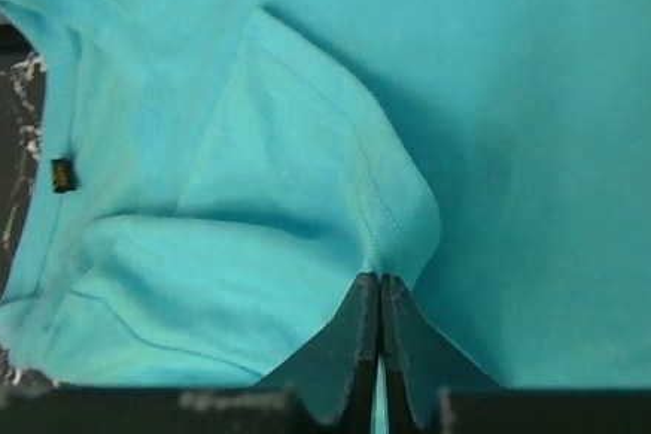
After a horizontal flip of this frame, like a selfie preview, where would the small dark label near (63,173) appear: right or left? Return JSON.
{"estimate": "right"}

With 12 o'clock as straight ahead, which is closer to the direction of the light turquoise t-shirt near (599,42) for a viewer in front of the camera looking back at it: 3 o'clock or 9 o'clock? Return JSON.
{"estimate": "9 o'clock"}

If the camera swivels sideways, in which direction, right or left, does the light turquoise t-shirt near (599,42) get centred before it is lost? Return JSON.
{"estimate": "right"}

